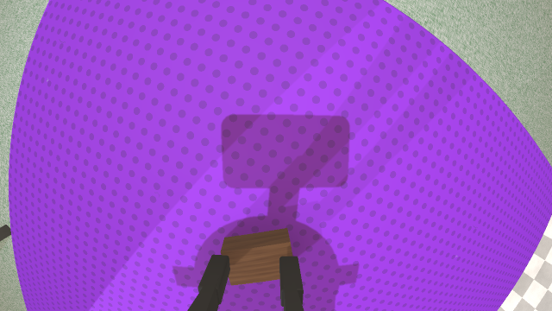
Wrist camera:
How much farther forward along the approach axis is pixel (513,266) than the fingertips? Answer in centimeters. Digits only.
3.3
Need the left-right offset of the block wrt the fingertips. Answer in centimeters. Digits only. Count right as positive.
0.1
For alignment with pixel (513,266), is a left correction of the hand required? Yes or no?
no
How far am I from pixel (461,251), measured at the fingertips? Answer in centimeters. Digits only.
15.8
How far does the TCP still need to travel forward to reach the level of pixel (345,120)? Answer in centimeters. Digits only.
1.8
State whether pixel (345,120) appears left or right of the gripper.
right
